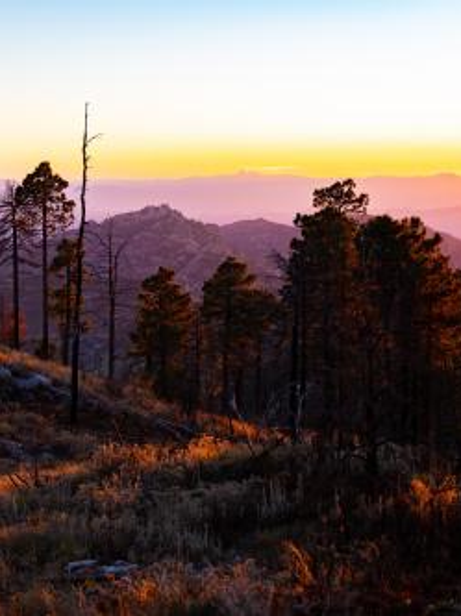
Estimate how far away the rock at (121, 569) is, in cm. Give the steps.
Edge pixels: (101, 569), (137, 569)
Actual span: about 29.5 cm
Apparent span = 137 - 101 = 36 px
Focal length: about 730 px
Distance from the camera = focal length * actual span / apparent span = 730 * 29.5 / 36 = 598.2 cm
